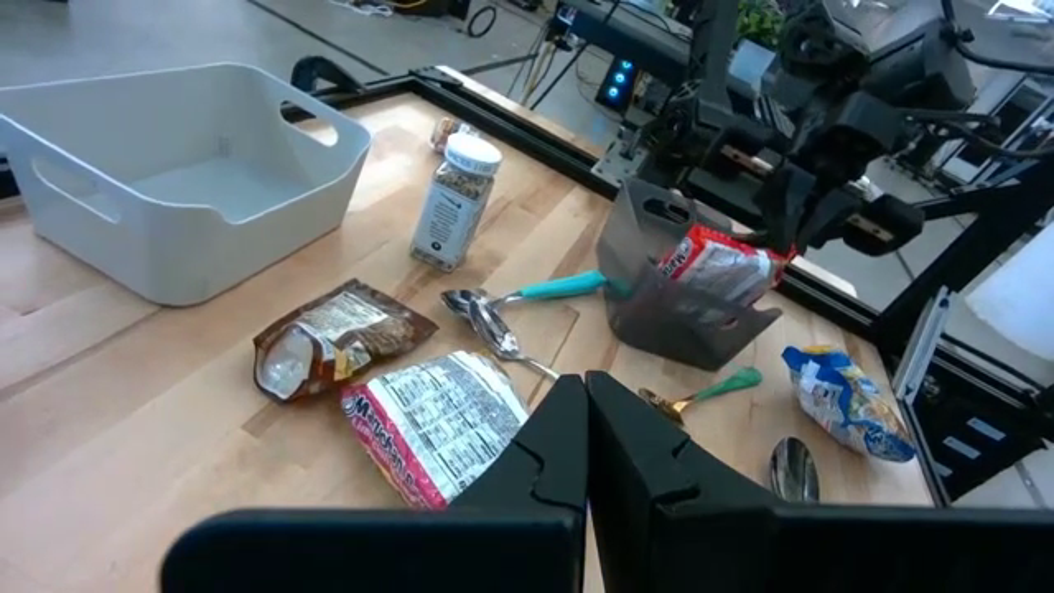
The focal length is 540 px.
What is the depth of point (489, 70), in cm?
400.7
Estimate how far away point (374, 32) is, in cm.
364.5
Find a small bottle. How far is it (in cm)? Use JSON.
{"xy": [463, 178], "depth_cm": 41.1}
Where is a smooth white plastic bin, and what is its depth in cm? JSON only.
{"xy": [181, 188], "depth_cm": 40.9}
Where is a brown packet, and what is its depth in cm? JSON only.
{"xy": [349, 330], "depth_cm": 35.0}
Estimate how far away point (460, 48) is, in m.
4.12
